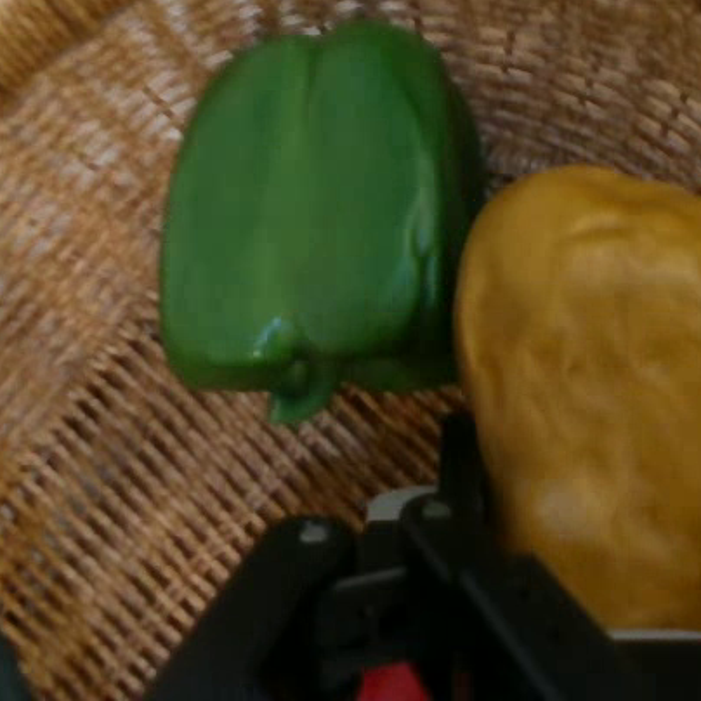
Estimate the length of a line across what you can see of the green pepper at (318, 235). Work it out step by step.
Real size ≈ 8.9 cm
Edge pixels: (288, 425), (354, 20)
Apparent size = √((354 − 288)² + (425 − 20)²) = 410 px
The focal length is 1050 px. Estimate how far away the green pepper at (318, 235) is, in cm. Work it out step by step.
Distance = focal length × real size ÷ apparent size = 1050 × 8.9 ÷ 410 = 22.8 cm
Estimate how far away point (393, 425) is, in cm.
26.6
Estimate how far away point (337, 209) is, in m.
0.21
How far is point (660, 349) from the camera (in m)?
0.16
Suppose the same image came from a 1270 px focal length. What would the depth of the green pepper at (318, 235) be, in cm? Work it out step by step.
Distance = focal length × real size ÷ apparent size = 1270 × 8.9 ÷ 410 = 27.6 cm
